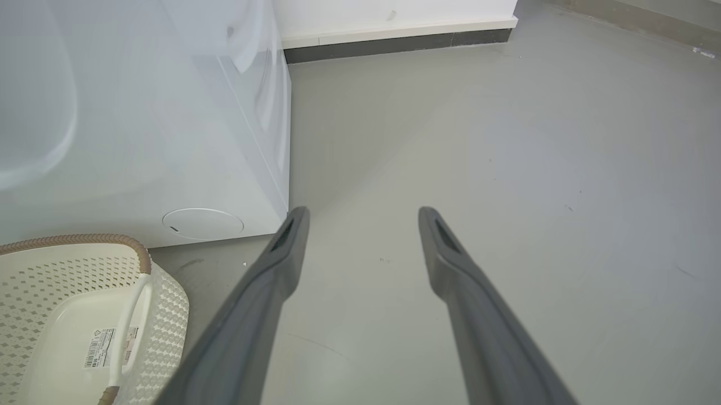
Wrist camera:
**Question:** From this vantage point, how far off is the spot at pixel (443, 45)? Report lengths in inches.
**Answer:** Approx. 33.2 in

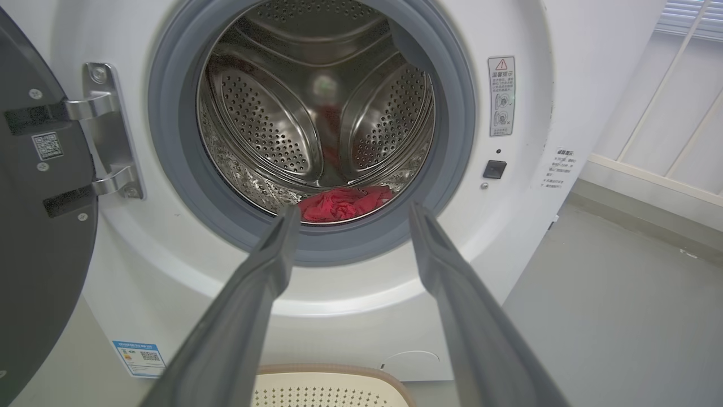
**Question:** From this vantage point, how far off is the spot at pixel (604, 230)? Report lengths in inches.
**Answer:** Approx. 48.0 in

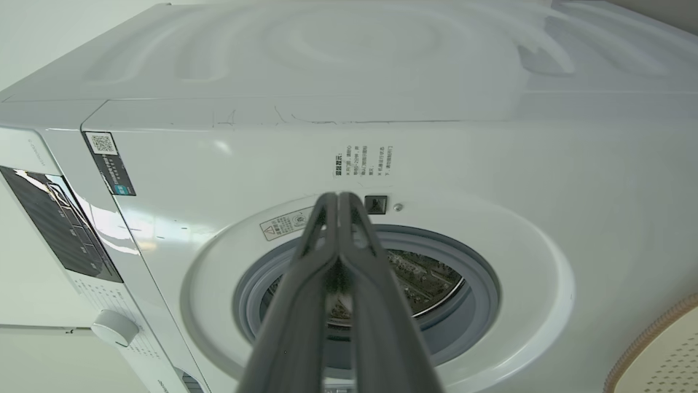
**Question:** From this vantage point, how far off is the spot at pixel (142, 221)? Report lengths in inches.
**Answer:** Approx. 13.3 in

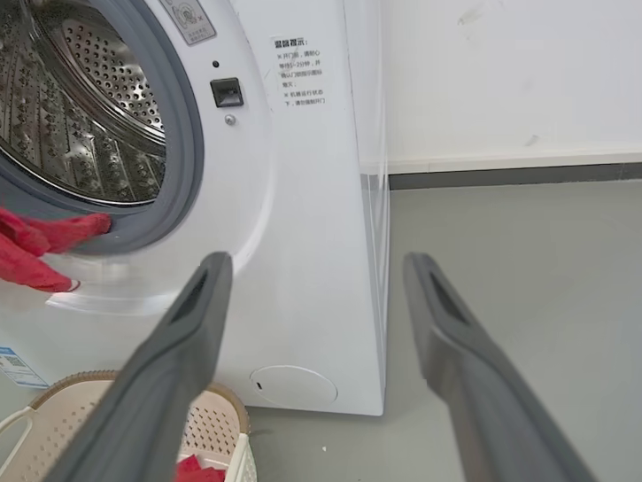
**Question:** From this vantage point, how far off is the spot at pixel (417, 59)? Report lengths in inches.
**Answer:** Approx. 34.1 in

